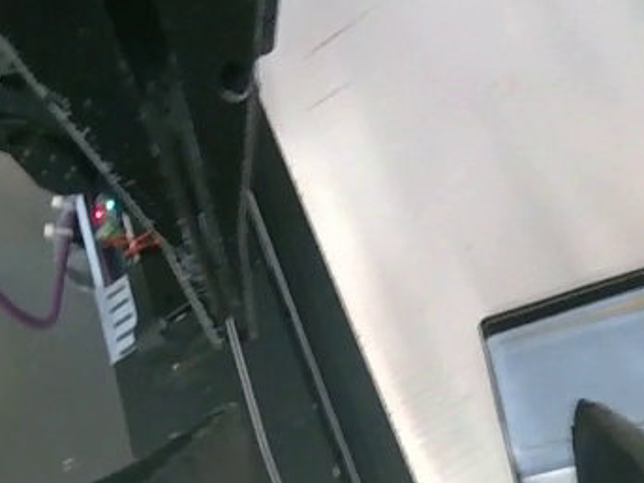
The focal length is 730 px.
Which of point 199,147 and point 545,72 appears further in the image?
point 545,72

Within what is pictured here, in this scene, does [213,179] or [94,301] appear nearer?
[213,179]

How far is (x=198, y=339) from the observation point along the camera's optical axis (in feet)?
1.533

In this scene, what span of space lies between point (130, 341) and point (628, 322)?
1.042 ft

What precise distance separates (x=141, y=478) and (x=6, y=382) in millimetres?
488

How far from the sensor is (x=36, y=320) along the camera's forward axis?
545 millimetres

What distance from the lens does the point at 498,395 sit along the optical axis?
0.357 meters

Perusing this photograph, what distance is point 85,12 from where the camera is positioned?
14.1 cm

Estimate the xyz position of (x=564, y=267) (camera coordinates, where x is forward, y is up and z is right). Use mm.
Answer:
(371, -13, 126)

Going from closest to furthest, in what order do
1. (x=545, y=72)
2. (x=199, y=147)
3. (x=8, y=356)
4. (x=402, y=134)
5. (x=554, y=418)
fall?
(x=199, y=147) < (x=554, y=418) < (x=545, y=72) < (x=402, y=134) < (x=8, y=356)

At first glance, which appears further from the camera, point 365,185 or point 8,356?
point 8,356

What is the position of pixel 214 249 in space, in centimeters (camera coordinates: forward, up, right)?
(18.8, -0.2, -2.6)

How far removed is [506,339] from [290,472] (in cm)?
14.4

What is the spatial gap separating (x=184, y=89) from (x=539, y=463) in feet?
0.842

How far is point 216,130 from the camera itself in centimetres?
16.9

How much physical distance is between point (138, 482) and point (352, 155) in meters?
0.378

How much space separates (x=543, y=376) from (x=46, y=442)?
340mm

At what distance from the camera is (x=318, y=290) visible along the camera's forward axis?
446mm

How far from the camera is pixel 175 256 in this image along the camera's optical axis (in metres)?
0.189

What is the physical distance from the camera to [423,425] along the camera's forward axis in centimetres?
38.0

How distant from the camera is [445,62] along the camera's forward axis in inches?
17.91

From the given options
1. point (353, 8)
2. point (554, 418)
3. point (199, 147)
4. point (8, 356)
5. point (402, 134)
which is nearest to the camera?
point (199, 147)

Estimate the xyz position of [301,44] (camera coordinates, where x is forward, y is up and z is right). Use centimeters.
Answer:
(52.2, 13.2, -1.2)
